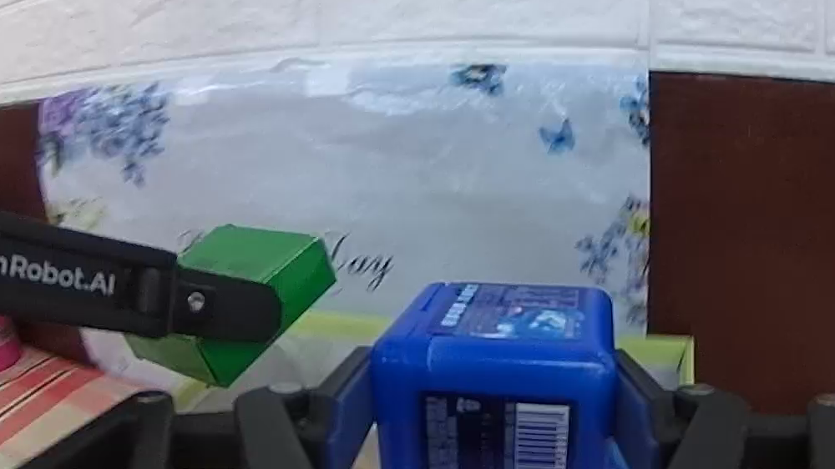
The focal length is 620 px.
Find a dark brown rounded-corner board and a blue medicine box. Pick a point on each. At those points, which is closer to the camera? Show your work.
Dark brown rounded-corner board: pixel (817, 214), depth ~ 31.0 cm
Blue medicine box: pixel (492, 379), depth ~ 11.3 cm
Comparison: 11.3 < 31.0
Closer: blue medicine box
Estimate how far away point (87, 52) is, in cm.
41.7
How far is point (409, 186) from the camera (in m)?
0.359
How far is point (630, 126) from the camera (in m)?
0.321
